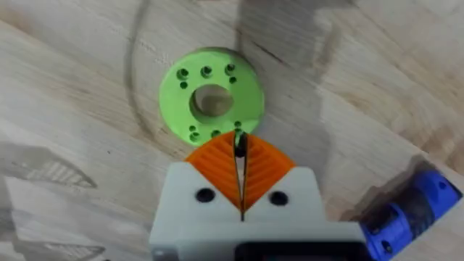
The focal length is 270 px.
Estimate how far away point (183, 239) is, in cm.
10.9
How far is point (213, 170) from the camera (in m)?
0.163
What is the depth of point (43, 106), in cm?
24.3
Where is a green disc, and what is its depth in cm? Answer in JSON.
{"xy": [210, 67], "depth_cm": 21.3}
